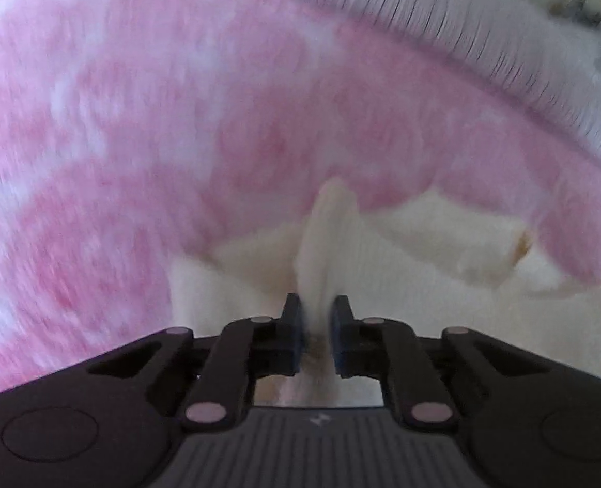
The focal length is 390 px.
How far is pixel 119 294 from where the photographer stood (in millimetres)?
191

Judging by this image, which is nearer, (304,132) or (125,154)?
(125,154)

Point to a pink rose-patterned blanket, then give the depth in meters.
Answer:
(95,138), 0.236 meters

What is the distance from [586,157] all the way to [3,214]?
33.04 inches

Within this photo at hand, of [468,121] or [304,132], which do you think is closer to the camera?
[304,132]

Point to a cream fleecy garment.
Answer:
[457, 293]

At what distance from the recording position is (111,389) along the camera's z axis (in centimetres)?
6.6

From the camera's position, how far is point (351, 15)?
0.46 m

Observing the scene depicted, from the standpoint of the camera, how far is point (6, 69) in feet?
0.74

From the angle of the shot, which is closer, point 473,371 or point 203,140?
point 473,371

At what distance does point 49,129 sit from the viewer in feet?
0.73

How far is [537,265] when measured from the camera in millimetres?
306

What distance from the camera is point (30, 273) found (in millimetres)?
174

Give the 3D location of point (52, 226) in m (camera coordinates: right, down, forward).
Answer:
(-0.145, -0.007, 0.193)

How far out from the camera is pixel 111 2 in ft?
1.04

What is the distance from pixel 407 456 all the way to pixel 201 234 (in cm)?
19.9

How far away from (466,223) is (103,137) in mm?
289

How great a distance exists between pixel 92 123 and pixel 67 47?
107 mm

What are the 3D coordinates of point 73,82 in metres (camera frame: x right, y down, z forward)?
(-0.185, -0.124, 0.252)
